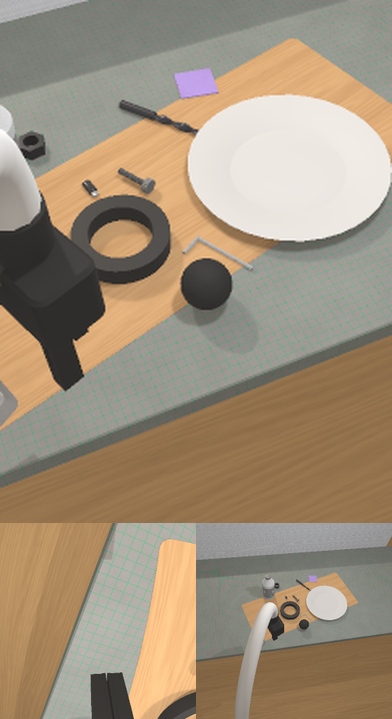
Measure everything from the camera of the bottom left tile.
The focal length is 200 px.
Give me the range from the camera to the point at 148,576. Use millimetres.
The point at 148,576 sits about 176 mm away.
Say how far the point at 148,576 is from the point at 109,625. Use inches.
It's about 2.4 in.
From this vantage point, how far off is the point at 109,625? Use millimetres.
Depth: 198 mm.
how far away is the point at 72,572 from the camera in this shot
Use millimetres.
About 771 mm from the camera.
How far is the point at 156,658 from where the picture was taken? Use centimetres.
21.8 cm.
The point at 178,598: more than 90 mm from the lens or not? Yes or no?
yes
